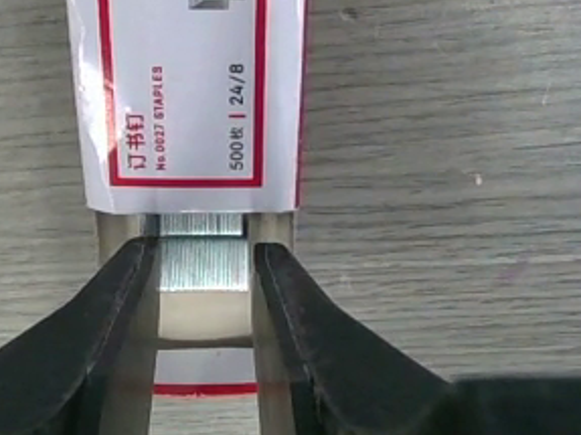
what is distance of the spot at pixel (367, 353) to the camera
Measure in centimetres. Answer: That's 9.3 cm.
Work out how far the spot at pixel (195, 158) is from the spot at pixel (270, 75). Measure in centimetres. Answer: Roughly 2.0 cm.
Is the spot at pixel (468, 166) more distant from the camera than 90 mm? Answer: Yes
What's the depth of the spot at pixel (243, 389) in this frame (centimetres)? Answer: The camera is 16.9 cm from the spot at pixel (243, 389).
